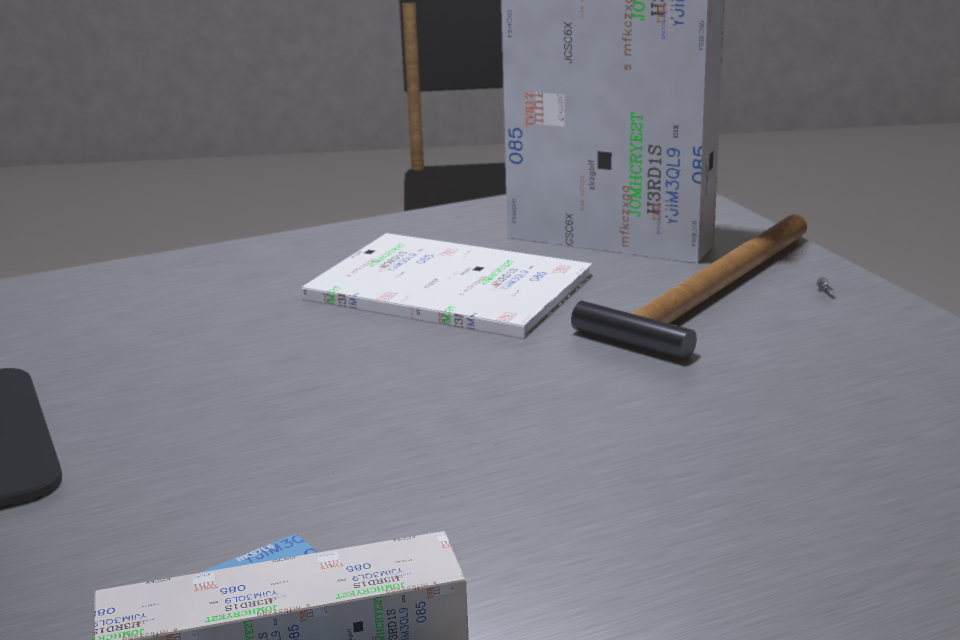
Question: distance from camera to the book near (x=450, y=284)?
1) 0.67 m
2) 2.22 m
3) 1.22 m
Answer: 3

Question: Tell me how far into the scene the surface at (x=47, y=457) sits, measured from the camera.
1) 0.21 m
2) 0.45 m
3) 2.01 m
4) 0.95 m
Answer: 4

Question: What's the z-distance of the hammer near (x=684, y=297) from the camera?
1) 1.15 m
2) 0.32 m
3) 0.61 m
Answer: 1

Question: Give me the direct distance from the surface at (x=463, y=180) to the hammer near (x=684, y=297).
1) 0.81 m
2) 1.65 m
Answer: 2

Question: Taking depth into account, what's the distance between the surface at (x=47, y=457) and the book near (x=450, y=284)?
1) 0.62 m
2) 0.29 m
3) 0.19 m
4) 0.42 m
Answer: 4

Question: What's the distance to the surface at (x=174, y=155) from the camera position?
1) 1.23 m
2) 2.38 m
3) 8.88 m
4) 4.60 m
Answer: 4

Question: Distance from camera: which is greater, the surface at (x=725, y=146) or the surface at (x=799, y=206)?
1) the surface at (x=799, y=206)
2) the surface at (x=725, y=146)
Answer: 2

